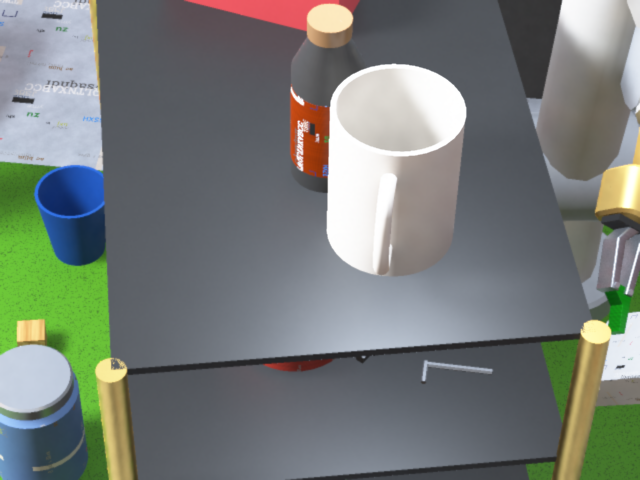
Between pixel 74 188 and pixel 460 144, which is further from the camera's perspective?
pixel 74 188

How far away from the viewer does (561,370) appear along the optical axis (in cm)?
162.6

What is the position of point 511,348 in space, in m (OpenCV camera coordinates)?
(0.144, 0.082, 1.282)

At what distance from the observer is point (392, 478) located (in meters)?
1.36

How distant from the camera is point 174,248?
3.811ft

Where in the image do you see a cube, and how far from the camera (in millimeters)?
(31, 332), 1614 millimeters

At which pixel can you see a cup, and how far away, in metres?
(73,200), 1.717 metres

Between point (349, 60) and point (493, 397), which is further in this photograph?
point (493, 397)

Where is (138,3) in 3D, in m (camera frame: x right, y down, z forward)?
(-0.143, -0.186, 1.343)

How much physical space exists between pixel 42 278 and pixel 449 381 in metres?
0.58

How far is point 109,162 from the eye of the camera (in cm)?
121.9

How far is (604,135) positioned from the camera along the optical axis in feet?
4.87

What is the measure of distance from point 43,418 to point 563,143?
1.674 feet

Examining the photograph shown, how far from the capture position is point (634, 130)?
1.55m

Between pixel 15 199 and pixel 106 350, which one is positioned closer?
pixel 106 350

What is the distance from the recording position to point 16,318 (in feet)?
5.45

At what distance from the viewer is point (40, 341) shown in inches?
63.35

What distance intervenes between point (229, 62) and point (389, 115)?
0.624 ft

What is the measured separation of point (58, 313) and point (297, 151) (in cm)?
55.2
